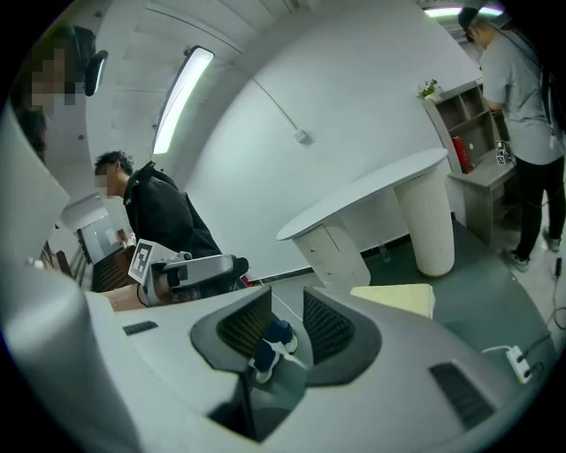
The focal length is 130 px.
Q1. Is the separation between pixel 284,283 and the camera under 90 cm?
1) Yes 2) No
A1. 2

Q2. which one closer to camera, the stool located at 399,297 or pixel 344,119?
1) the stool located at 399,297 2) pixel 344,119
A2. 1

Q3. farther from camera: pixel 213,202 or pixel 273,106?
1) pixel 273,106 2) pixel 213,202
A3. 2

Q4. How far apart, point to point, are the stool located at 399,297 and pixel 284,283?
1) 282.4 cm 2) 515.5 cm 3) 154.7 cm 4) 940.9 cm
A4. 3

